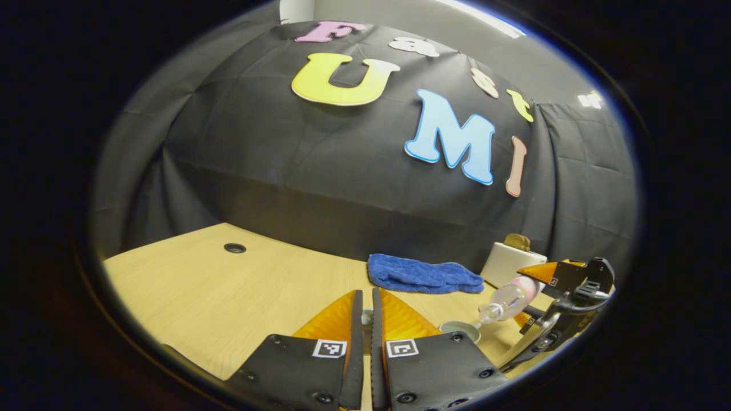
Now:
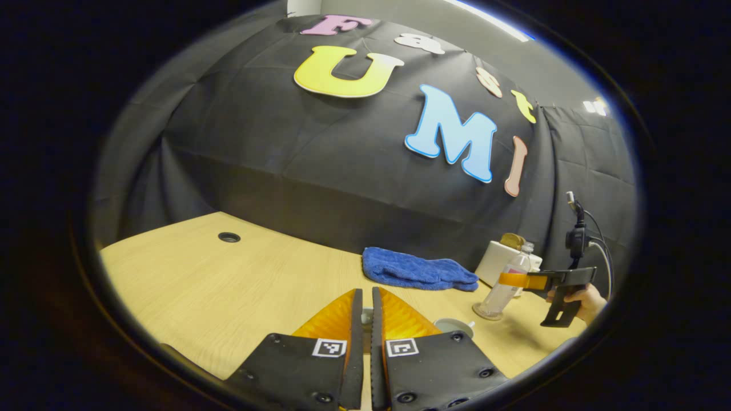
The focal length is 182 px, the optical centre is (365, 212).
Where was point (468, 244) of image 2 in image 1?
[472, 246]
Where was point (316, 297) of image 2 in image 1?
[323, 304]
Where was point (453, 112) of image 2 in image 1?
[451, 115]
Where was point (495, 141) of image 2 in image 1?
[495, 143]
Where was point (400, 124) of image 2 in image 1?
[399, 130]
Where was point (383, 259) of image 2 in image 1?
[388, 265]
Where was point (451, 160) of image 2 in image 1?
[451, 164]
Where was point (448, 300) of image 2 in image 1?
[454, 303]
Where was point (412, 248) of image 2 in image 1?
[417, 253]
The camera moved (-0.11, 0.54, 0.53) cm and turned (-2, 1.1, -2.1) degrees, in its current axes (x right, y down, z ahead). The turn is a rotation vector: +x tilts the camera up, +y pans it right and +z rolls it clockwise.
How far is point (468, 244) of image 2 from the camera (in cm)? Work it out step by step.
In image 1: (472, 246)
Lens distortion: too large to triangulate
Depth: about 60.4 cm
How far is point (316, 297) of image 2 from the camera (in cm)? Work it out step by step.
In image 1: (323, 304)
Lens distortion: too large to triangulate
Depth: about 25.9 cm
